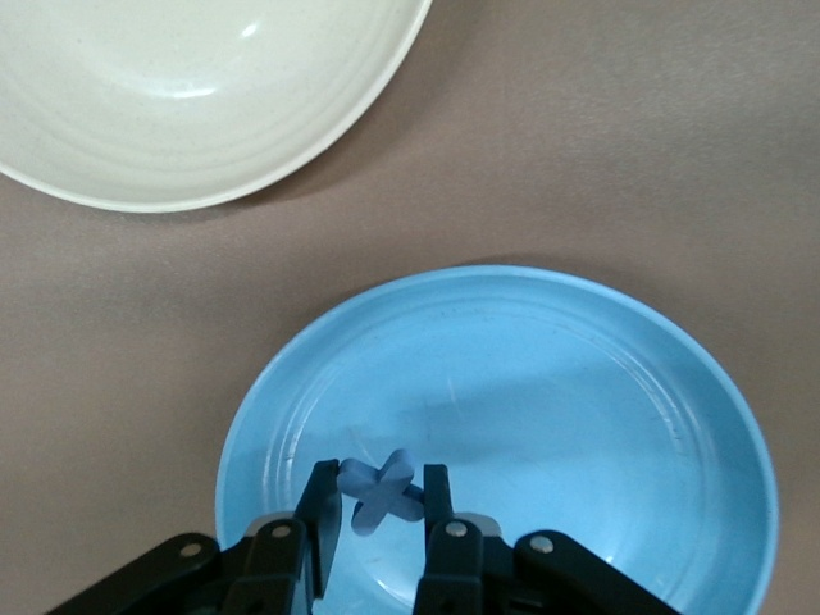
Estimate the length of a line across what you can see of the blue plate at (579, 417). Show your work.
Real size ~ 17.7 cm
Opposite edges: (251, 389), (770, 464)
Size in the image = sqrt((770 - 251)**2 + (464 - 389)**2) = 524 px
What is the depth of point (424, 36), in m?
0.169
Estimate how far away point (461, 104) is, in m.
0.173
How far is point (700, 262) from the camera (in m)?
0.178
